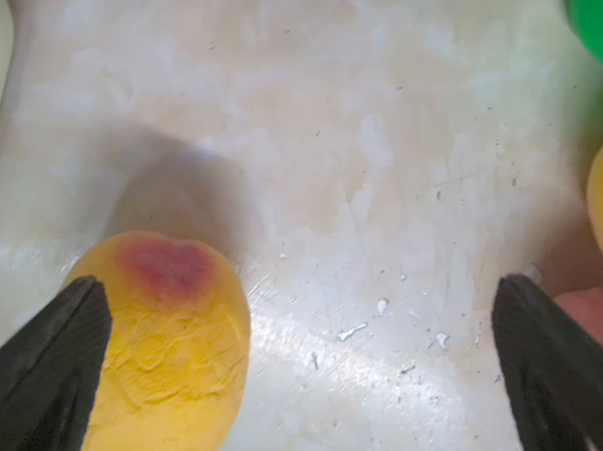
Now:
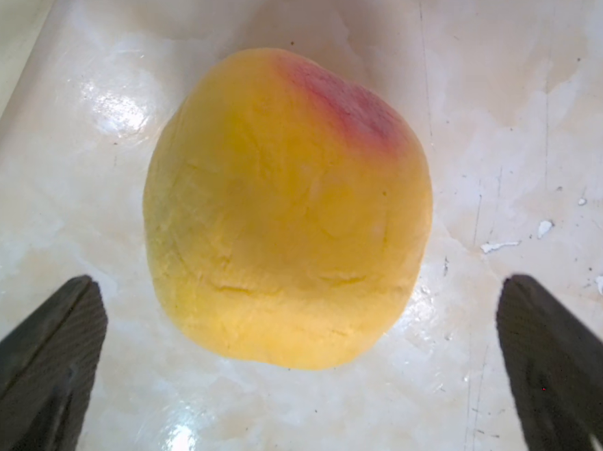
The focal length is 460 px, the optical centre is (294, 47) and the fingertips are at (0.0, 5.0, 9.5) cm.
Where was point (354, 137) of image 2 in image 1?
[162, 293]
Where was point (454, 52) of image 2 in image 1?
[273, 191]
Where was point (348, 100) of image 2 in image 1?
[167, 263]
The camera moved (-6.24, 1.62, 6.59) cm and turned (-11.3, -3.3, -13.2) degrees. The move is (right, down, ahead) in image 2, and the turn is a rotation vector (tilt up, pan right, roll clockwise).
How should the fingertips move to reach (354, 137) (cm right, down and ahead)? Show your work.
Same point in image 1: (162, 293)
Lens distortion: small
Without the rotation = (162, 293) rotated by (11.3, 3.3, 13.2) degrees = (161, 155)
Shift in x = 161 − 354 = -193 px
Pixels from centre = 161 − 294 = -133 px
Depth = (focal length × move right − pixels from centre × move ahead) / shift = (460 × (-6.24) − (-133) × 6.59) / (-193) = (-2870.4 − (-876.47)) / (-193) = -1993.93 / (-193) = 10.3 cm
Right of the camera = (x − centre x) × depth / focal length = (354 − 294) × 10.3 / 460 = 1.3 cm
Down from the camera = (y − centre y) × depth / focal length = (137 − 47) × 10.3 / 460 = 2.0 cm
From the fingertips = (right, down, depth) − fingertips = (1.3, 2.0, 10.3) − (0.0, 5.0, 9.5) = (1.3, -3.0, 0.8) cm
Between the fingers? no
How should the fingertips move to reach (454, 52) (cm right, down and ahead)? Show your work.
Same point in image 1: (273, 191)
Lens distortion: small
Without the rotation = (273, 191) rotated by (11.3, 3.3, 13.2) degrees = (279, 91)
Shift in x = 279 − 454 = -175 px
Pixels from centre = 279 − 294 = -15 px
Depth = (focal length × move right − pixels from centre × move ahead) / shift = (460 × (-6.24) − (-15) × 6.59) / (-175) = (-2870.4 − (-98.85)) / (-175) = -2771.55 / (-175) = 15.8 cm
Right of the camera = (x − centre x) × depth / focal length = (454 − 294) × 15.8 / 460 = 5.5 cm
Down from the camera = (y − centre y) × depth / focal length = (52 − 47) × 15.8 / 460 = 0.2 cm
From the fingertips = (right, down, depth) − fingertips = (5.5, 0.2, 15.8) − (0.0, 5.0, 9.5) = (5.5, -4.8, 6.3) cm
Between the fingers? no
